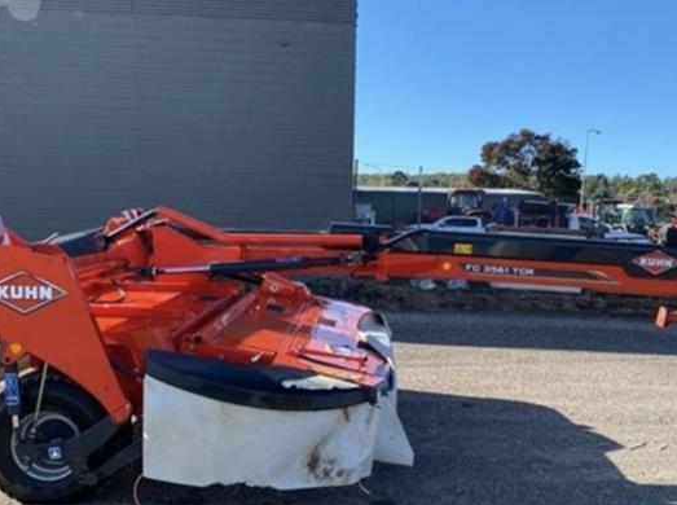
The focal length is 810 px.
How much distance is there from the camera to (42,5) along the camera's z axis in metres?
15.7

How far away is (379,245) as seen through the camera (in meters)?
4.59

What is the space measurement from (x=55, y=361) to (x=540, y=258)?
8.57 ft

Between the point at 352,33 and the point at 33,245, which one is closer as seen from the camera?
the point at 33,245

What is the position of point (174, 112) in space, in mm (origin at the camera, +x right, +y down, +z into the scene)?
(-3141, -2687, 15808)

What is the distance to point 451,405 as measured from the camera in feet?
19.9

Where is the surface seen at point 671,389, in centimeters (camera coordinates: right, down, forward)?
(280, 115, 674)

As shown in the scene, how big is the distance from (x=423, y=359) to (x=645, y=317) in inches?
178

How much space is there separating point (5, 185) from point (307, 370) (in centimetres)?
1349

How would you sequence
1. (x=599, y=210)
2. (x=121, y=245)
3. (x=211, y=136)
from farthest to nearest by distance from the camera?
(x=599, y=210) → (x=211, y=136) → (x=121, y=245)

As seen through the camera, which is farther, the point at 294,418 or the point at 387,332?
the point at 387,332

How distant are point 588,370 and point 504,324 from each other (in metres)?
2.52

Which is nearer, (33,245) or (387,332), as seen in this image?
(33,245)

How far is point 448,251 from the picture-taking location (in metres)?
4.56

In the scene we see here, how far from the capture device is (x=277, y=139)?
1578 cm

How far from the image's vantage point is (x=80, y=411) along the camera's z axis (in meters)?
3.98

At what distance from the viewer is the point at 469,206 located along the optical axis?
3773 centimetres

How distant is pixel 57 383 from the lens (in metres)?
4.01

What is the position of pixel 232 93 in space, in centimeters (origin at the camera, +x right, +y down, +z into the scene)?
(-203, -304, 1582)

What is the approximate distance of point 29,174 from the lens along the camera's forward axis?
15828 mm

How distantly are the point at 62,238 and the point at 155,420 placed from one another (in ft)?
4.37

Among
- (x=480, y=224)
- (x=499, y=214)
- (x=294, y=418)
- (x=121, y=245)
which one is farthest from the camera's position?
(x=499, y=214)

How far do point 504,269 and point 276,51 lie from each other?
12.1 m
